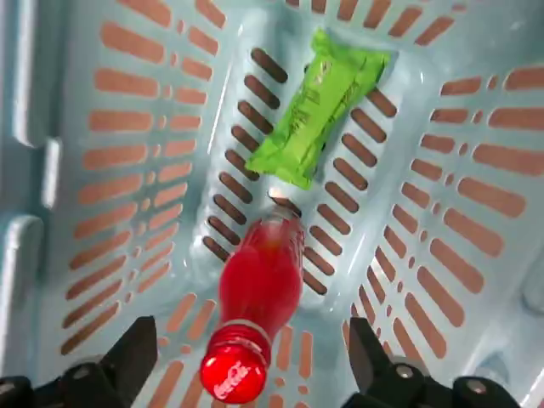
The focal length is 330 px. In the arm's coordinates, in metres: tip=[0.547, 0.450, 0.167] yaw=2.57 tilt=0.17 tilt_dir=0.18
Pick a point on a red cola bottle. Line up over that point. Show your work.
Red cola bottle: pixel (254, 297)
Where the gripper would land: (255, 320)
Error right in the picture ≈ -0.003 m
Error up in the picture ≈ 0.001 m
Picture right, in the arm's axes = (cos(yaw), sin(yaw)) = (cos(2.57), sin(2.57)) = (-0.841, 0.541)
Picture up, in the arm's axes = (-sin(yaw), cos(yaw)) = (-0.541, -0.841)
Move = error right × picture right + error up × picture up = -0.003 × (-0.841, 0.541) + 0.001 × (-0.541, -0.841) = (0.002, -0.002) m
New position = tip + move = (0.547, 0.450) + (0.002, -0.002) = (0.549, 0.448) m
Distance to move = √(0.002² + (-0.002)²) = 0.003 m
Already lined up (within 0.02 m)? 0.003 < 0.02, so yes
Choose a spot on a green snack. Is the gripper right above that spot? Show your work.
Green snack: pixel (316, 106)
Where the gripper would land: (255, 320)
Error right in the picture ≈ 0.027 m
Error up in the picture ≈ 0.103 m
Picture right, in the arm's axes = (cos(yaw), sin(yaw)) = (cos(2.57), sin(2.57)) = (-0.841, 0.541)
Picture up, in the arm's axes = (-sin(yaw), cos(yaw)) = (-0.541, -0.841)
Move = error right × picture right + error up × picture up = 0.027 × (-0.841, 0.541) + 0.103 × (-0.541, -0.841) = (-0.078, -0.072) m
New position = tip + move = (0.547, 0.450) + (-0.078, -0.072) = (0.469, 0.378) m
Distance to move = √((-0.078)² + (-0.072)²) = 0.106 m
Lined up (within 0.02 m)? 0.106 ≥ 0.02, so no
